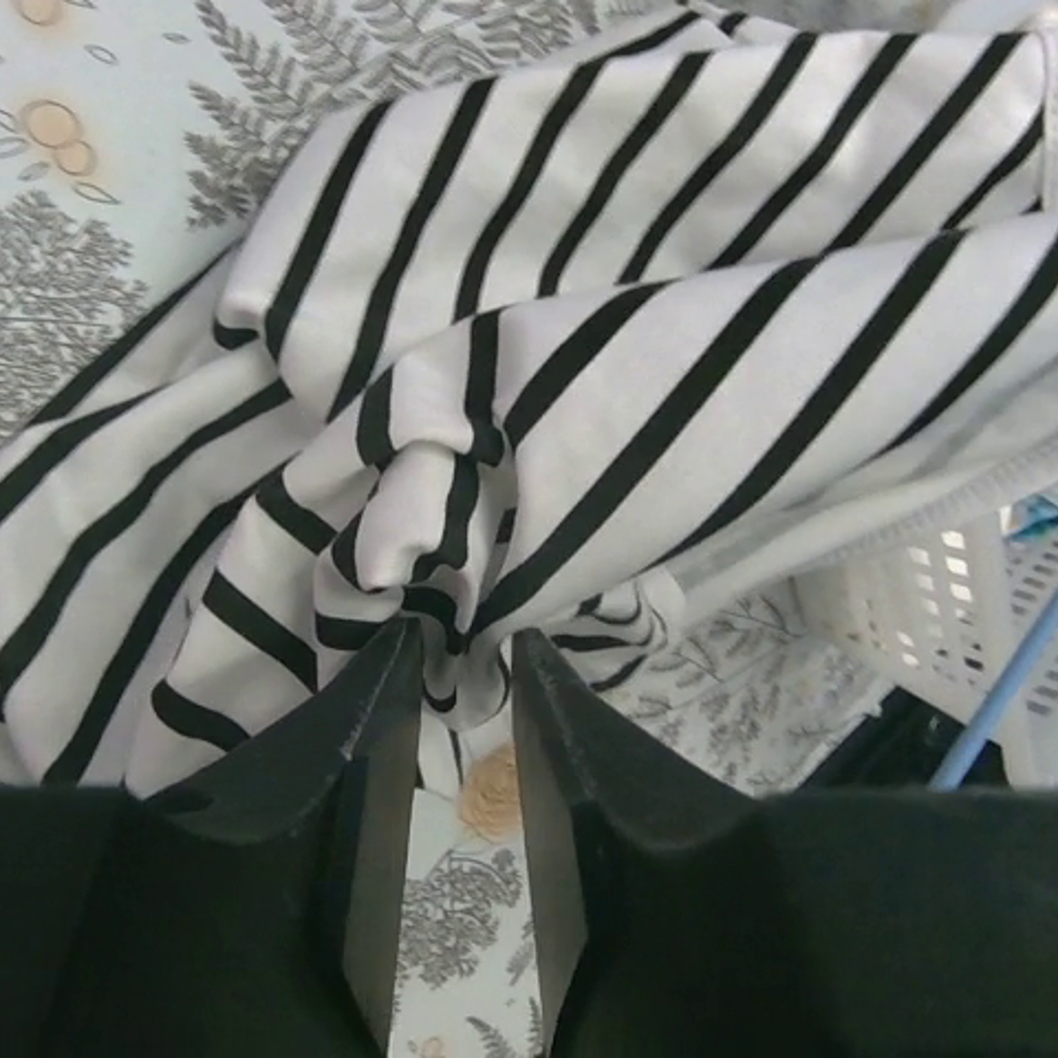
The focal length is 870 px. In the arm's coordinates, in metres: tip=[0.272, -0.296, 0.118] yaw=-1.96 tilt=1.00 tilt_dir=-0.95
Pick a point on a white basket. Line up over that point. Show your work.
White basket: pixel (937, 611)
Going straight down, the gripper lands at: (464, 641)
Error right in the image ≈ 0.209 m
Error up in the image ≈ -0.018 m (measured in the arm's xy plane; from this camera angle, the point appears above the landing spot)
Image right, in the arm's axes = (cos(yaw), sin(yaw)) = (cos(-1.96), sin(-1.96)) = (-0.379, -0.925)
Image up, in the arm's axes = (-sin(yaw), cos(yaw)) = (0.925, -0.379)
Move = error right · image right + error up · image up = 0.209 · (-0.379, -0.925) + (-0.018) · (0.925, -0.379) = (-0.096, -0.187) m
Target = tip + move = (0.272, -0.296) + (-0.096, -0.187) = (0.176, -0.483) m
Length of the move = √((-0.096)² + (-0.187)²) = 0.210 m
Lined up before moving (within 0.02 m)? 0.210 ≥ 0.02, so no
